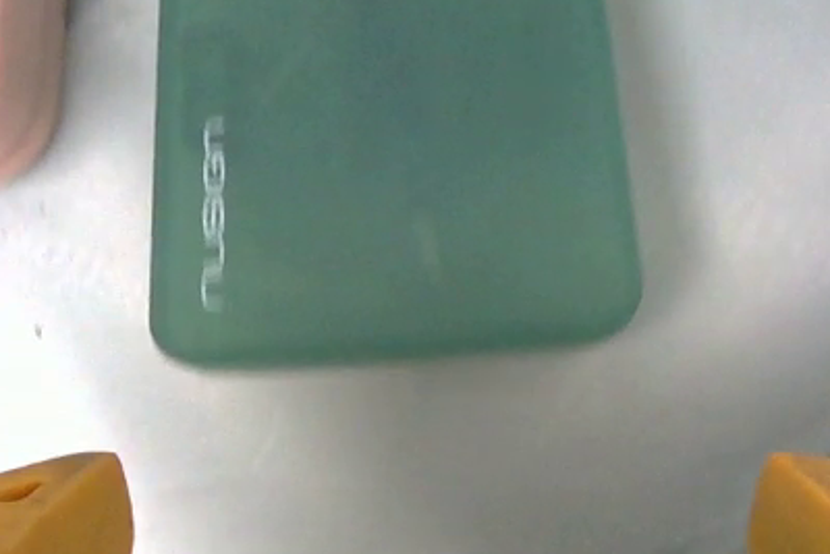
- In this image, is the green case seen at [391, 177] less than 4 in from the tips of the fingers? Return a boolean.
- True
